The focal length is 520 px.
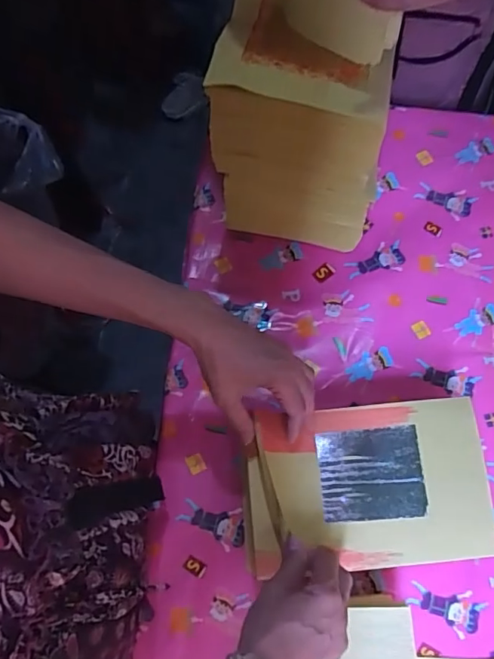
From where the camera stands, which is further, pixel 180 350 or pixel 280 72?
pixel 180 350

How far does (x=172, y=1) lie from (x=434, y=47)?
1.183 meters

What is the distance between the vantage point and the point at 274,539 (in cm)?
47.6

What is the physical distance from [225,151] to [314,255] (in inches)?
7.19

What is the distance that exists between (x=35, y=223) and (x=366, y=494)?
1.222ft

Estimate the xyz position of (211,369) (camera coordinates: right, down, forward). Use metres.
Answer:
(-0.030, 0.036, 0.454)

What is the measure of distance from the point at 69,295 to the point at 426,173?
513 millimetres

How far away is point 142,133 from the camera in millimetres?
1683

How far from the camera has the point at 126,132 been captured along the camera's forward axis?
1.691m

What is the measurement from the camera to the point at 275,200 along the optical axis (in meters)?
0.588

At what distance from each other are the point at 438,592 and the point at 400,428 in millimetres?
184

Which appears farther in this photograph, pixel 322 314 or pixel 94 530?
pixel 322 314

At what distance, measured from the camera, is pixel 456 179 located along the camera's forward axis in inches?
27.40

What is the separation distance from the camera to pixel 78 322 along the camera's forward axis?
57.47 inches

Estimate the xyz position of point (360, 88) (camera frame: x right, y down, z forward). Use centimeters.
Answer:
(10.2, -21.2, 47.3)

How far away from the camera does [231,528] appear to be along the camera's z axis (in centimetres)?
54.7

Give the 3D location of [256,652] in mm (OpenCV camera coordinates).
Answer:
(7, 225, 343)

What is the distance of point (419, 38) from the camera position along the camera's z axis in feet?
2.286

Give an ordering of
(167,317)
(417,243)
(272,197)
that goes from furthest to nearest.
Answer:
(417,243), (272,197), (167,317)

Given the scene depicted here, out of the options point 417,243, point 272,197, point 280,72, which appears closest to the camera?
point 280,72

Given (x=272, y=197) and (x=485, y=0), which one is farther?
(x=485, y=0)

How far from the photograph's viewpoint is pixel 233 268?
26.10 inches

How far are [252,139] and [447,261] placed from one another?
0.992 feet
